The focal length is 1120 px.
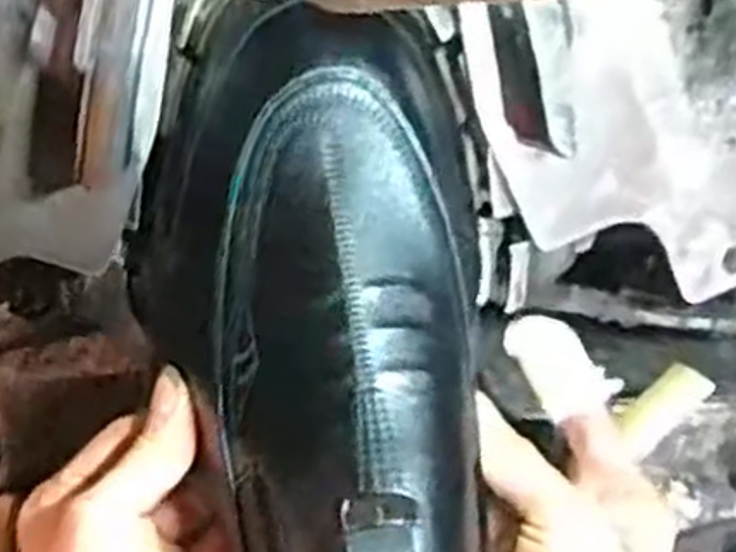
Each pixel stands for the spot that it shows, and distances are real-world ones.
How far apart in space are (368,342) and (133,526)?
10.7cm

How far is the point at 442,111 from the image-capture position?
41.6 cm

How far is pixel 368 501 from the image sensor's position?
0.347m

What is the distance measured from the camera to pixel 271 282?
384 mm

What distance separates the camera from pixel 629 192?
17.08 inches

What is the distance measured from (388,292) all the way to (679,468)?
410 millimetres

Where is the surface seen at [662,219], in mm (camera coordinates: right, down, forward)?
(108, -20, 438)

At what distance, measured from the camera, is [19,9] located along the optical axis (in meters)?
0.373

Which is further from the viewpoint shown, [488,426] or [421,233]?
[488,426]

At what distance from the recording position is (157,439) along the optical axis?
0.404 meters

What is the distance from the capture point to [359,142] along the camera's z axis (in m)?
0.380

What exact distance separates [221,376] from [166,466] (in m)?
0.043

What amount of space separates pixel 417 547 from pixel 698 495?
17.33 inches

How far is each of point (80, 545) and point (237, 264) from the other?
0.112m

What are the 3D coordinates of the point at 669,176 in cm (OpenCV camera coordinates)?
(10.9, -3.5, 43.4)

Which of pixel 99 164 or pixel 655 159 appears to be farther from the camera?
pixel 655 159

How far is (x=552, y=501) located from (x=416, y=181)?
12.9cm

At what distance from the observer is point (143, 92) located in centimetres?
38.2

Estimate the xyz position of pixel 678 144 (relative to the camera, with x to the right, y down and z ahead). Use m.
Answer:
(0.111, -0.047, 0.430)

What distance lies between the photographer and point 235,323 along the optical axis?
1.269ft
